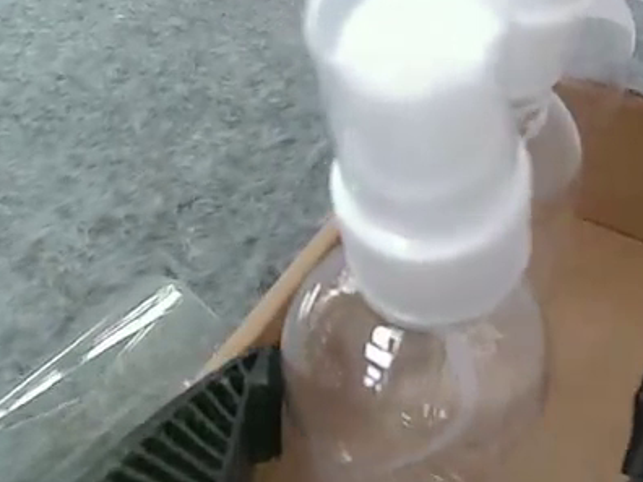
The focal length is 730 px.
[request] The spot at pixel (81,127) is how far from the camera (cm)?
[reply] 28.5 cm.
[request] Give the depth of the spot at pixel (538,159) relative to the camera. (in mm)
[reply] 132 mm.
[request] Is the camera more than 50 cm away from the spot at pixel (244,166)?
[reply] No.
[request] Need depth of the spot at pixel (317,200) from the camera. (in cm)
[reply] 25.6 cm.
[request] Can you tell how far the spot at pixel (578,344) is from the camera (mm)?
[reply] 211 mm.
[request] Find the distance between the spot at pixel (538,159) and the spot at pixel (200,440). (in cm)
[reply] 7.7 cm.
